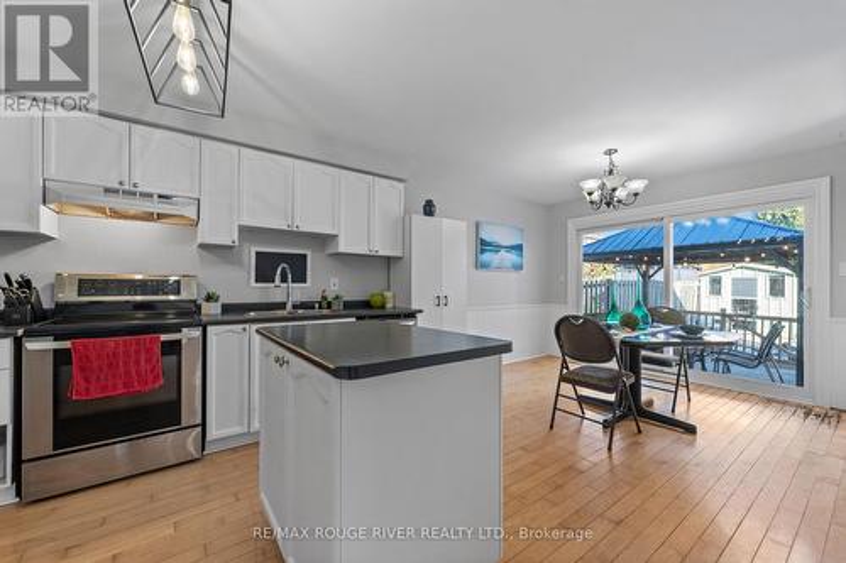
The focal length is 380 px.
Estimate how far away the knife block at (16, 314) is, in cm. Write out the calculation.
Edge pixels: (0, 315), (32, 315)
Physical size: about 18.3 cm
Size in pixels = 32 - 0 = 32 px
Distance from the camera = focal length * physical size / size in pixels = 380 * 18.3 / 32 = 217.3 cm
